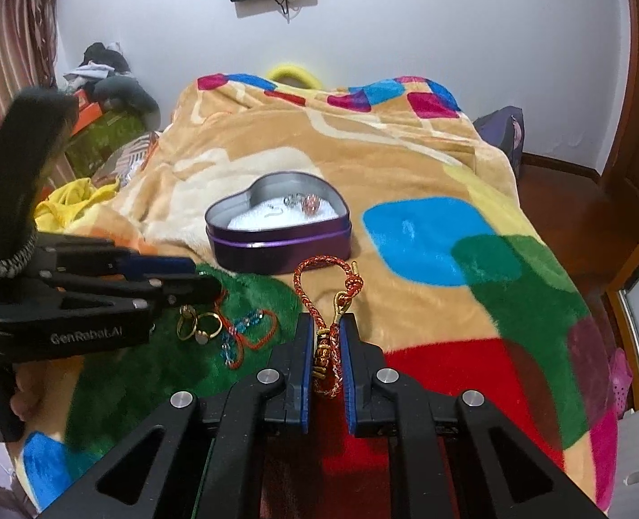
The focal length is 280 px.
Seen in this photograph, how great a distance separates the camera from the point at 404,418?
0.06 metres

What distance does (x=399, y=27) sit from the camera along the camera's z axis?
0.92 meters

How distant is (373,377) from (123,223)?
0.27 m

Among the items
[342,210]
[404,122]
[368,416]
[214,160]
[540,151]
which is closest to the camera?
[368,416]

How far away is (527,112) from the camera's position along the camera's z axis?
104.9 centimetres

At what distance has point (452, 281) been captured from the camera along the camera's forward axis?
0.524ft

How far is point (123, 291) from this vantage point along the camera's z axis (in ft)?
0.35

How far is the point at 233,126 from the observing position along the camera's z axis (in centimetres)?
34.4

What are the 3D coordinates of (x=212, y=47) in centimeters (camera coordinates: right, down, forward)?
(-58.2, -113.5, 108.9)

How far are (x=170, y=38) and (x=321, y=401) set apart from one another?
71.28 inches

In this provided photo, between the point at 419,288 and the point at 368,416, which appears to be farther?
the point at 419,288

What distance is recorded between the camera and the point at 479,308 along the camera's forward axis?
5.56 inches

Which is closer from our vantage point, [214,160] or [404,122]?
[214,160]

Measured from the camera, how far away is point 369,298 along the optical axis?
0.514ft

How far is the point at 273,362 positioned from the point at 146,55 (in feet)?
6.30

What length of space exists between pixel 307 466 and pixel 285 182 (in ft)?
0.69

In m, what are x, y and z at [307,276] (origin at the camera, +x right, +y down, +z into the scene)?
(-0.007, 0.011, 0.177)
